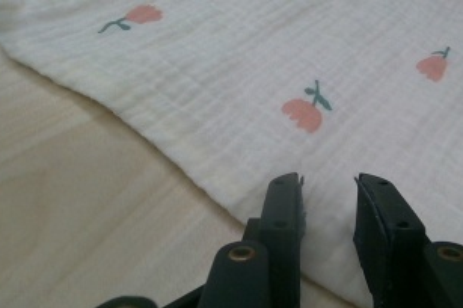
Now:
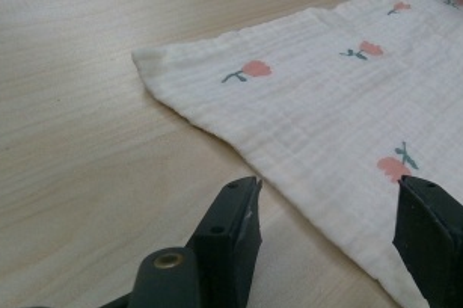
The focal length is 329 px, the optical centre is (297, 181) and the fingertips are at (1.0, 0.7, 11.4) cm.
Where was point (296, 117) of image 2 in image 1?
[185, 64]
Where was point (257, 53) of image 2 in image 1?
out of view
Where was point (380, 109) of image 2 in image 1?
[293, 47]
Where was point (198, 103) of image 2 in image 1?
[63, 58]
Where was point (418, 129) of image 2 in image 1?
[337, 64]
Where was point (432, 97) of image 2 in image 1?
[357, 28]
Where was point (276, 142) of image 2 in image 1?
[160, 95]
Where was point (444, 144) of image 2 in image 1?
[367, 79]
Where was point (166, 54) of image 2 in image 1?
[25, 4]
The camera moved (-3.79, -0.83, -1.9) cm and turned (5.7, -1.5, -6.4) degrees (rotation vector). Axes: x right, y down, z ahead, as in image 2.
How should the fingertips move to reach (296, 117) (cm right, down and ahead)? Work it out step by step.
Same point in image 1: (185, 64)
Lens distortion: small
Without the rotation = (185, 64) rotated by (-5.7, 1.5, 6.4) degrees = (209, 90)
Parallax in x = 209 - 296 = -87 px
Pixels from centre = 209 - 297 = -88 px
Depth = (focal length * move right - pixels from centre * move ahead) / parallax = (329 * (-3.79) - (-88) * (-1.9)) / (-87) = (-1246.91 - 167.2) / (-87) = -1414.11 / (-87) = 16.3 cm
Right of the camera = (x - centre x) * depth / focal length = (296 - 297) * 16.3 / 329 = 0.0 cm
Down from the camera = (y - centre y) * depth / focal length = (117 - 181) * 16.3 / 329 = -3.2 cm
Offset = (right, down, depth) - fingertips = (0.0, -3.2, 16.3) - (1.0, 0.7, 11.4) = (-1.0, -3.9, 4.9) cm
Between the fingers? no
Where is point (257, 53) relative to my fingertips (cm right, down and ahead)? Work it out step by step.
Same point in image 1: out of view, so can't triangulate
Depth by eye: about 19.4 cm
Right of the camera = (x - centre x) * depth / focal length = (257 - 297) * 19.4 / 329 = -2.4 cm
Down from the camera = (y - centre y) * depth / focal length = (53 - 181) * 19.4 / 329 = -7.5 cm
Offset = (right, down, depth) - fingertips = (-2.4, -7.5, 19.4) - (1.0, 0.7, 11.4) = (-3.4, -8.2, 8.0) cm
Between the fingers? no
